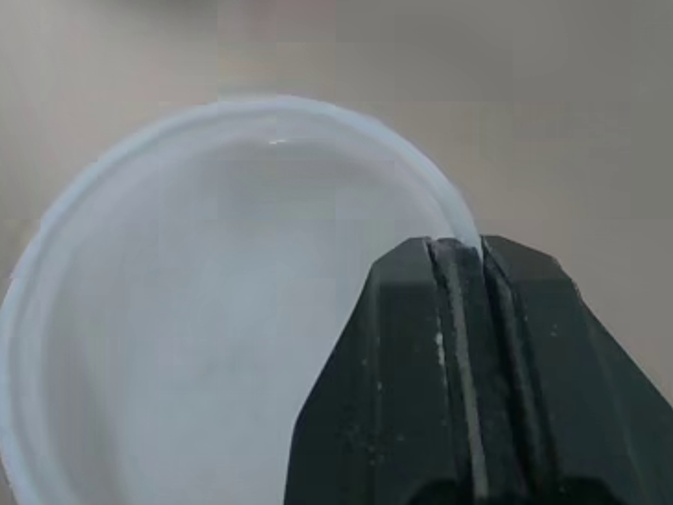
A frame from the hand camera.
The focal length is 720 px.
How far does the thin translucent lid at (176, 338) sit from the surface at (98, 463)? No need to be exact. Around 2 cm, point to point.
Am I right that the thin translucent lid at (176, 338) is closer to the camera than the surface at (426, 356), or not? No
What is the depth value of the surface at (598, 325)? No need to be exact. The surface at (598, 325) sits about 7 cm away.
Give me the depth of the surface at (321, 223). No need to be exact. 11 cm from the camera.
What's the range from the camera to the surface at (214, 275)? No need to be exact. It's about 11 cm away.
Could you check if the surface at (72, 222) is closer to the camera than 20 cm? Yes
